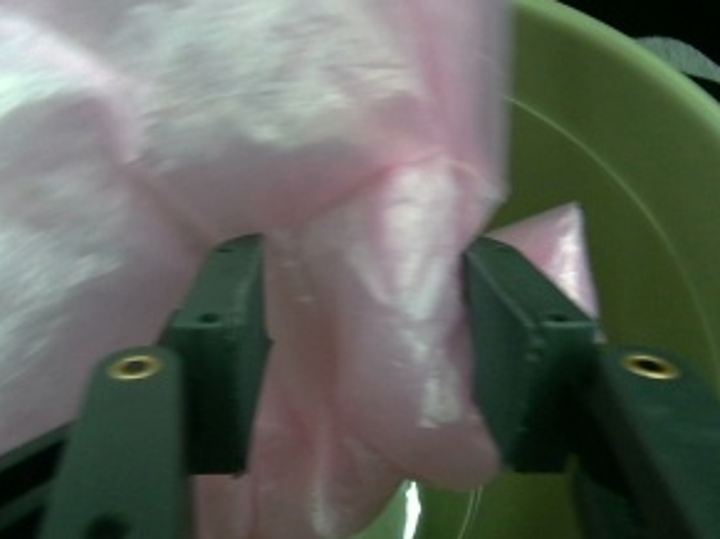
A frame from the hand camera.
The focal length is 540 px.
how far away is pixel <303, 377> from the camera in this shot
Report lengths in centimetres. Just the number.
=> 12.5
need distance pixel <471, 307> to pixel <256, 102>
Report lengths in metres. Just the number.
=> 0.060
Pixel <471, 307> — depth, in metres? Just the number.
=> 0.100
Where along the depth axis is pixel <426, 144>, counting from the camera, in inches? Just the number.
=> 4.4
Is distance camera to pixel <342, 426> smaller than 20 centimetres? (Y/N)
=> Y
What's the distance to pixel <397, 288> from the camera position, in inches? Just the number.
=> 3.9
